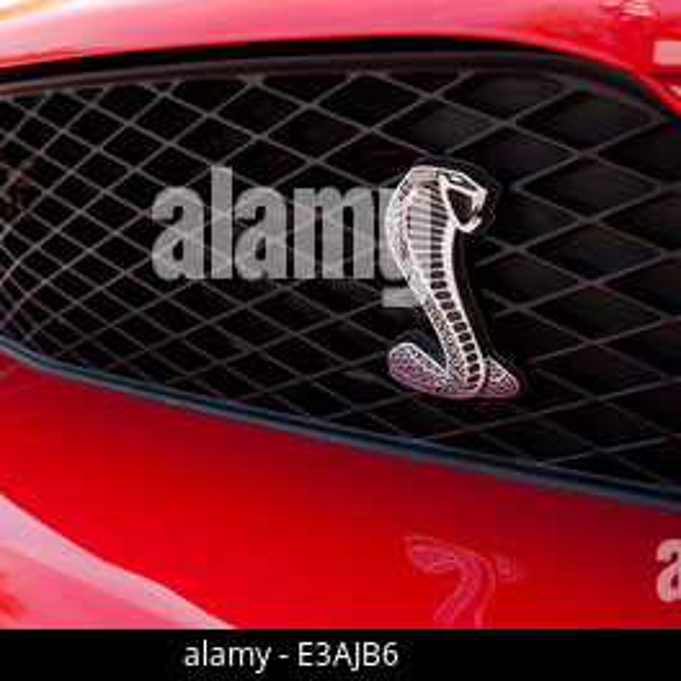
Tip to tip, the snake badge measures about 125 millimeters.
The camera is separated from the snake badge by 525 millimeters.
